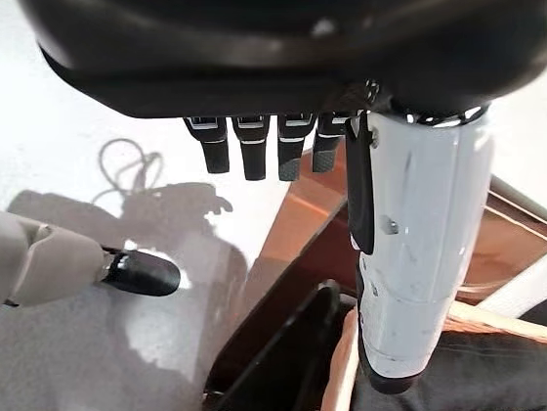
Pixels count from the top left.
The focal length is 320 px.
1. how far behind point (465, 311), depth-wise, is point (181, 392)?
258 mm
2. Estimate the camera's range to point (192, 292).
544 mm
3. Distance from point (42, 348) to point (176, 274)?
209 mm
